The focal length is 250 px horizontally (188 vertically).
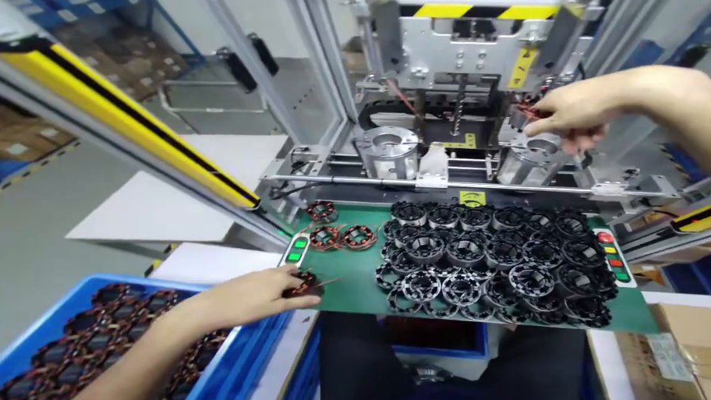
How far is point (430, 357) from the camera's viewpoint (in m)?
0.976

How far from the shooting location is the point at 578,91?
207 mm

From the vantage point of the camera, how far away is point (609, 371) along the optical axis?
1.339 feet

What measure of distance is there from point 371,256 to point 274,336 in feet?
1.094

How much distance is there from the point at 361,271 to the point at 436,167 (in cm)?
30.3

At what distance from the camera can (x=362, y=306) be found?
46.5cm

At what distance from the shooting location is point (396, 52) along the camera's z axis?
498 millimetres

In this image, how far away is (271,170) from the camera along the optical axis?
0.542 metres

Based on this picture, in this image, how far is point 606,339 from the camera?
0.449 metres

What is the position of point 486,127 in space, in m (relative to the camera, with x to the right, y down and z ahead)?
(0.471, -0.355, 0.824)

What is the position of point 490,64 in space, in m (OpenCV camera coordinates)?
(0.277, -0.377, 0.472)

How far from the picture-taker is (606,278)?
1.004 feet

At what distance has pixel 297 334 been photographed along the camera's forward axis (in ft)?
2.143

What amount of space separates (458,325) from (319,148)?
1158 millimetres

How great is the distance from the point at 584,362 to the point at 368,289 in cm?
59.8

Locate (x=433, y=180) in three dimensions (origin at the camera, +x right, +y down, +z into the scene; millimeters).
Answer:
(138, -45, 421)

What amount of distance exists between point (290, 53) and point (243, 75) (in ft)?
1.904
